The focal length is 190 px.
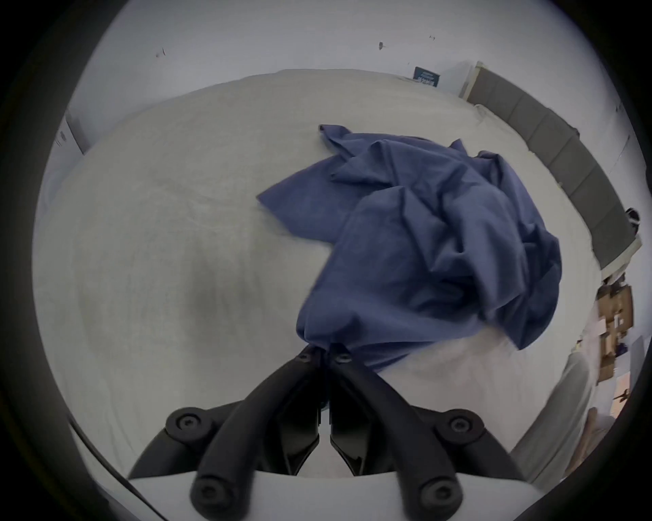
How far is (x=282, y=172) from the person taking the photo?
0.578ft

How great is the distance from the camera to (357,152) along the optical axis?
0.182 meters

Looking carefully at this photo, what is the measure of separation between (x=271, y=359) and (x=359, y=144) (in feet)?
0.719

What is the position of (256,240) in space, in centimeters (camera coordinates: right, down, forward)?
(-5.3, -1.6, 14.0)

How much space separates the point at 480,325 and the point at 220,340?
0.635ft

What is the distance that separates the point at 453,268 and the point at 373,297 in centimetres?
6.5

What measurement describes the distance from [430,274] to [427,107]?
1.695ft

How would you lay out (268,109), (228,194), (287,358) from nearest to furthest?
(287,358)
(228,194)
(268,109)

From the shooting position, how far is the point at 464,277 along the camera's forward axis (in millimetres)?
126

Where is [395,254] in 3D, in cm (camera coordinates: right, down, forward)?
(5.2, -0.5, 14.0)

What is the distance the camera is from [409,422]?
0.043 meters

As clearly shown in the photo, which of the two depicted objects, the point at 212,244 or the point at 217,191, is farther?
the point at 217,191

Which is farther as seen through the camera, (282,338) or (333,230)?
(333,230)

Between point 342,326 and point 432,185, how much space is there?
0.150 m

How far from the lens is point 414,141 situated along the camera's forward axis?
0.574 feet

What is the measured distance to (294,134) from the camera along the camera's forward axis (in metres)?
0.213

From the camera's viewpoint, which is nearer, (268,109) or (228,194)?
(228,194)

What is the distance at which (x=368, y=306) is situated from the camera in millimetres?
118

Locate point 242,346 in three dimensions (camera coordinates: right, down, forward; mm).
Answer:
(-53, 54, 107)

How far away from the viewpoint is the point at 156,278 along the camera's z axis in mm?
116

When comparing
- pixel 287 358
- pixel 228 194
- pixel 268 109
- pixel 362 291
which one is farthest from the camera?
pixel 268 109

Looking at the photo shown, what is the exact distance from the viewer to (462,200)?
13.3 centimetres

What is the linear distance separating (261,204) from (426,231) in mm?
140
